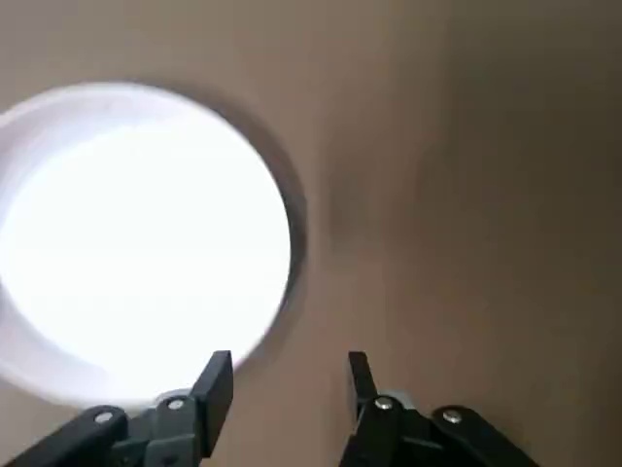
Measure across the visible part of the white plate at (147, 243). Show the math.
Real span ≈ 19.7 cm
Edge pixels: (145, 87), (145, 405)
Apparent span = 405 − 87 = 318 px
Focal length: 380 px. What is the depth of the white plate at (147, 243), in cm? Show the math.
Distance from the camera = focal length × real span / apparent span = 380 × 19.7 / 318 = 23.5 cm
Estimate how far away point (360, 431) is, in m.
0.091
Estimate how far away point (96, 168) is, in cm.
22.0
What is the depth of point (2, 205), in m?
0.210
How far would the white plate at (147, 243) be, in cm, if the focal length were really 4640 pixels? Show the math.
Distance from the camera = focal length × real span / apparent span = 4640 × 19.7 / 318 = 287.4 cm
